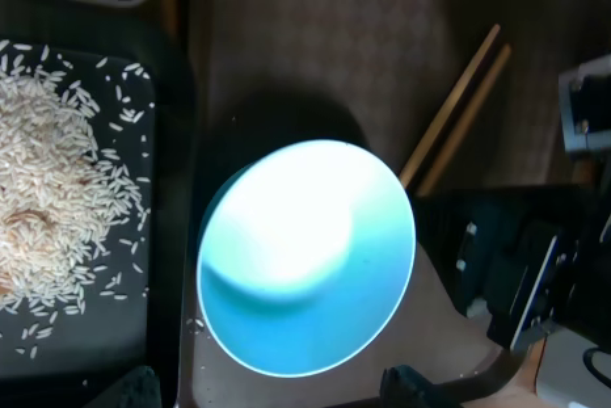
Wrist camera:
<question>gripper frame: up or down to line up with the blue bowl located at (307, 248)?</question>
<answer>down</answer>
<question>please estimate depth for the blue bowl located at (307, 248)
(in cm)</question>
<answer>25.3 centimeters</answer>
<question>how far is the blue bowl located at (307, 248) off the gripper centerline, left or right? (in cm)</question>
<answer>right by 2.4 centimeters</answer>
